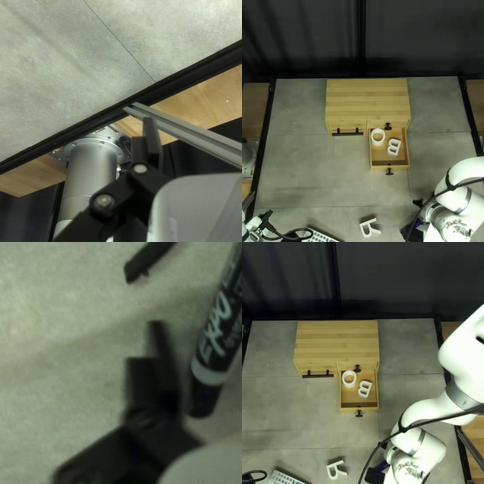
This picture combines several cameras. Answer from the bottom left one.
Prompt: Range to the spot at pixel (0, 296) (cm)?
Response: 16.5 centimetres

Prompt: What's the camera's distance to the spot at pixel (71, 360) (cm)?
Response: 20.0 centimetres

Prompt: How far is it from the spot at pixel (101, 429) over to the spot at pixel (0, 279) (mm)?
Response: 113 millimetres

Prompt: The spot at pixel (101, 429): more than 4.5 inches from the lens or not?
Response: yep

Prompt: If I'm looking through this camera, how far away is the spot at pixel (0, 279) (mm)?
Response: 159 millimetres

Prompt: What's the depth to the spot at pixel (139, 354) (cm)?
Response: 20.2 centimetres

